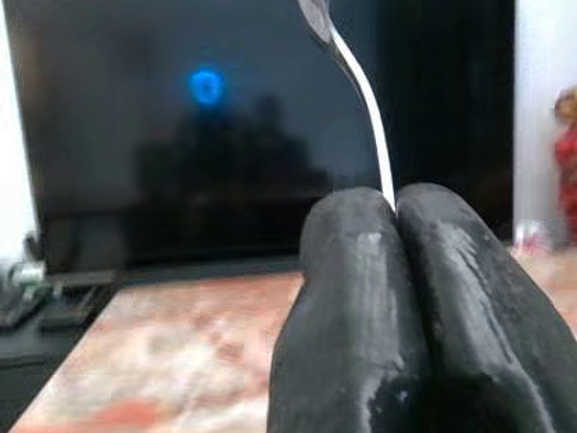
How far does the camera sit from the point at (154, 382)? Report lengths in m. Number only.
0.512
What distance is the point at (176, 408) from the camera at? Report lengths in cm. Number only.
46.2
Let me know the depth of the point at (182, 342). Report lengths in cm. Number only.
60.6
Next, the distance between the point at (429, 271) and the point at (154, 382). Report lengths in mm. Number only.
487
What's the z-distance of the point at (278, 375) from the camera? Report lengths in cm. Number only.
6.6
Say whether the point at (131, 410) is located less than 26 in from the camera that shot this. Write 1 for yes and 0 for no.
1
